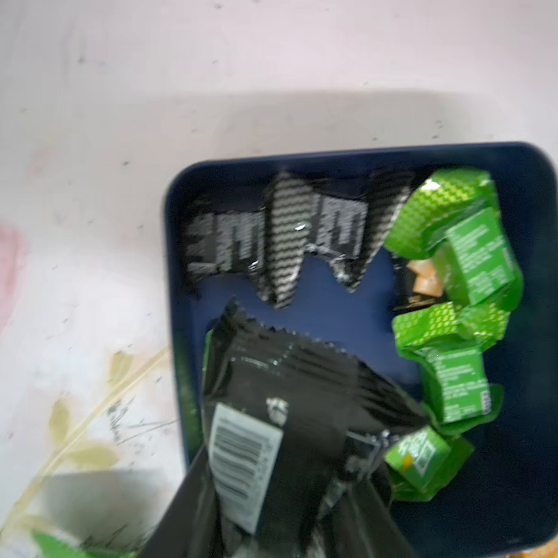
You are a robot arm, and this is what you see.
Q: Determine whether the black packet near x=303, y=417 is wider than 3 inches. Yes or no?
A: No.
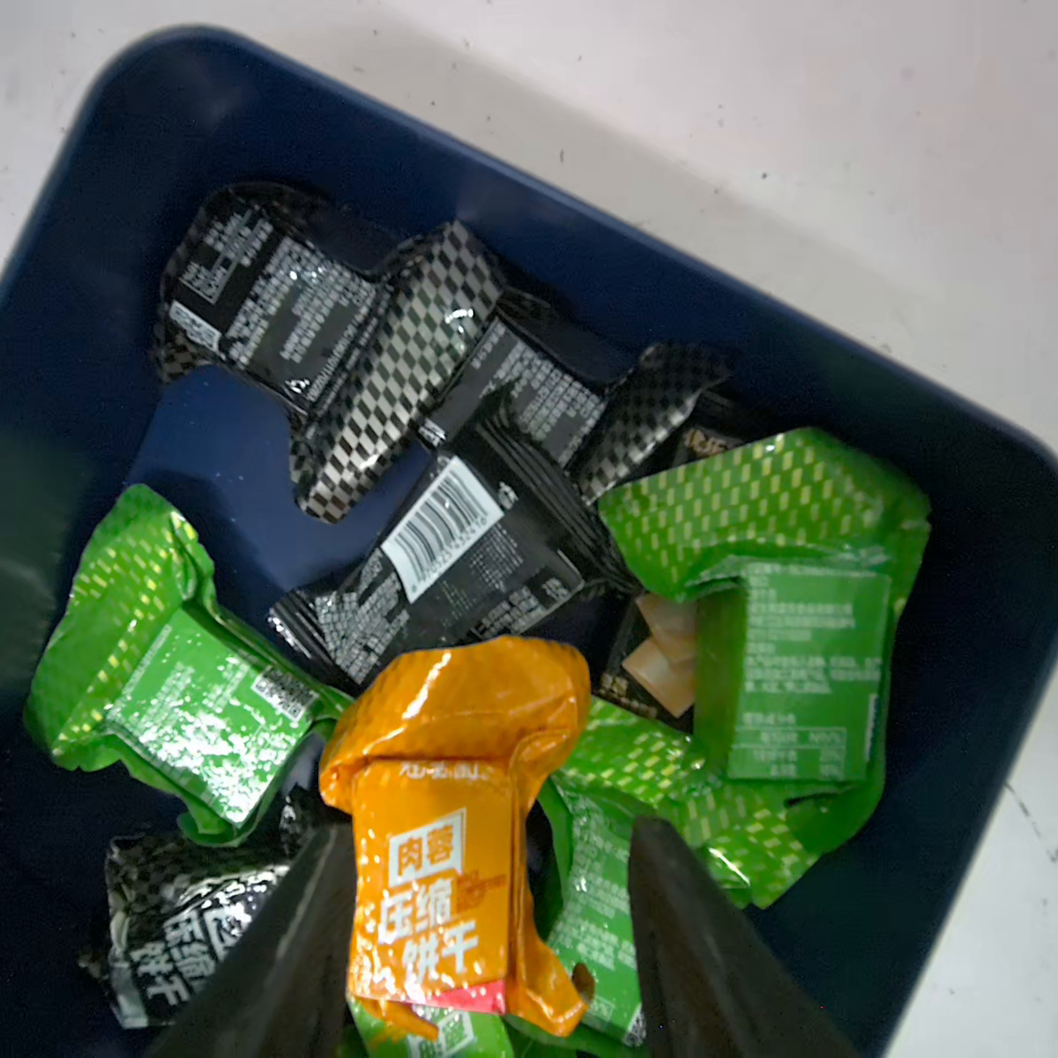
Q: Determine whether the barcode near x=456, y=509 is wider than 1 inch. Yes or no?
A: No.
